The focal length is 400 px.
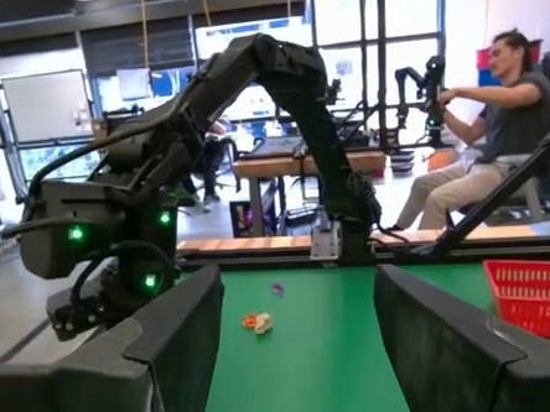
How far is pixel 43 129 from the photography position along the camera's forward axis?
152.36 inches

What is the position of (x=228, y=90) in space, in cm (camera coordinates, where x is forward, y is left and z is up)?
(45.1, 5.2, 12.9)

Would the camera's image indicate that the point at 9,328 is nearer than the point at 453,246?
No

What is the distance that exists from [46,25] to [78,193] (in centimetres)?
449.2

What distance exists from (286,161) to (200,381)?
1.930 m

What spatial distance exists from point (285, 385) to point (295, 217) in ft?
8.539

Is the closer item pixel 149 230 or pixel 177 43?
pixel 149 230

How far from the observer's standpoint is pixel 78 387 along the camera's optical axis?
39mm

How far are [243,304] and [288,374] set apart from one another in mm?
183

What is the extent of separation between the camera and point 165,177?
369mm

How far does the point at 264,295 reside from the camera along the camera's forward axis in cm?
65.2

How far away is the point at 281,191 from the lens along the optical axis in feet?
10.051

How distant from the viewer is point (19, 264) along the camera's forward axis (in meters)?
3.003

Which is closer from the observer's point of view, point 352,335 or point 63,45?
point 352,335

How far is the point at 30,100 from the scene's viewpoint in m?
3.801

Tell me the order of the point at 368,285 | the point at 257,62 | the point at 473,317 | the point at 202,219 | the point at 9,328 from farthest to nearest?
the point at 202,219
the point at 9,328
the point at 368,285
the point at 257,62
the point at 473,317

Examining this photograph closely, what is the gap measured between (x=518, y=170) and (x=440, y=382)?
2.272 feet

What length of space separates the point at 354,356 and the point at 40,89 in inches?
167.70

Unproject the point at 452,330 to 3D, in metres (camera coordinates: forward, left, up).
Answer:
(0.070, -0.031, -0.022)

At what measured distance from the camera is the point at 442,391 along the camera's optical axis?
7.3cm

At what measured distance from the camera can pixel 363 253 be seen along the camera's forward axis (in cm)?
72.8

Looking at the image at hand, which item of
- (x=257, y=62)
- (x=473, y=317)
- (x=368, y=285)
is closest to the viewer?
(x=473, y=317)

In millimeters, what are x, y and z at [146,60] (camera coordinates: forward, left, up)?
(3908, 1259, 1431)
